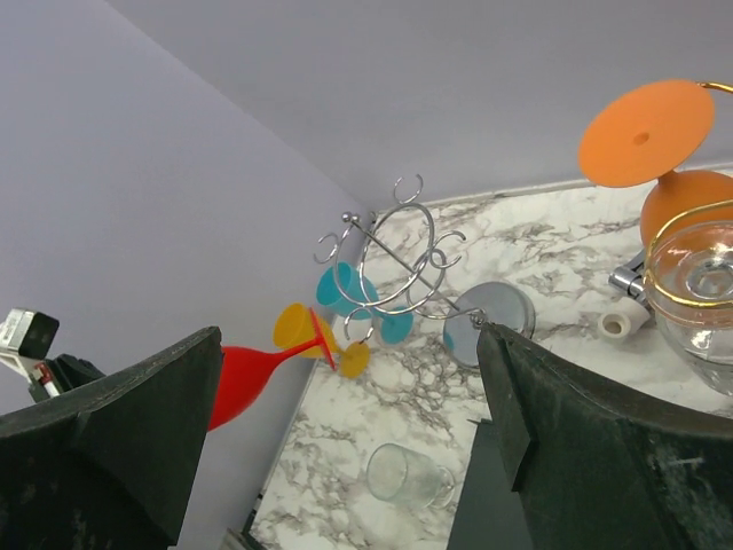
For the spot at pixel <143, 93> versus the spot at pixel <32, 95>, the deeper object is the spot at pixel <143, 93>.
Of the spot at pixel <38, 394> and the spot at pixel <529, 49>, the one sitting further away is the spot at pixel <529, 49>.
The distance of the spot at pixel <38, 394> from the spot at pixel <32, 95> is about 512 millimeters.
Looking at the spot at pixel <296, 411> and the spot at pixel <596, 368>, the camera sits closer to the spot at pixel <596, 368>.
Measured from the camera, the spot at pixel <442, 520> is 595 millimeters away.
